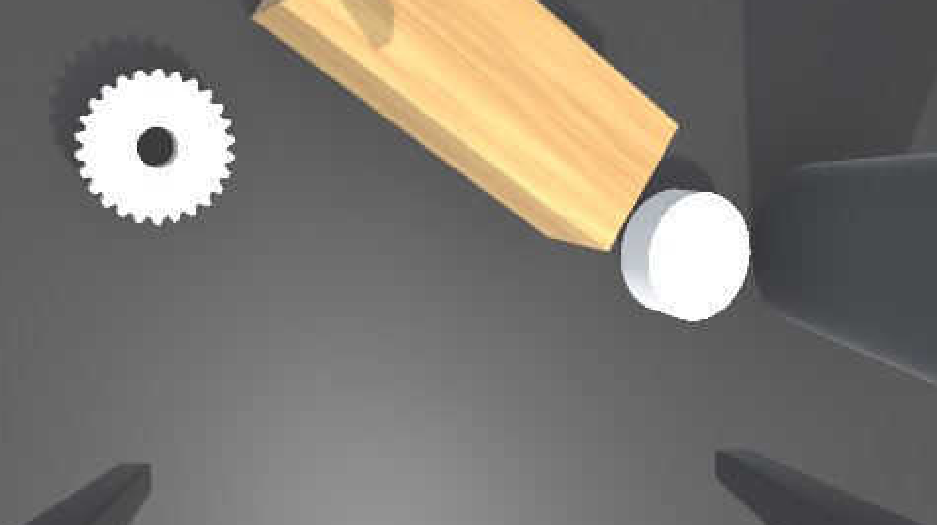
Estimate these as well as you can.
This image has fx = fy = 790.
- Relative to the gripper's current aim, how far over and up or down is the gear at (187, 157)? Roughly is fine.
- left 59 millimeters / up 60 millimeters
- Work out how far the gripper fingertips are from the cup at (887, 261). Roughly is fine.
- about 177 millimeters
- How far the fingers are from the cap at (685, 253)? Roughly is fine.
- about 157 millimeters
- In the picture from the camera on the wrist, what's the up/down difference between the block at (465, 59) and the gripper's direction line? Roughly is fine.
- up 86 millimeters
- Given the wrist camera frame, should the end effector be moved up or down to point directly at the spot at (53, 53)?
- up
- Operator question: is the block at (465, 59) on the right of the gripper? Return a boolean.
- true
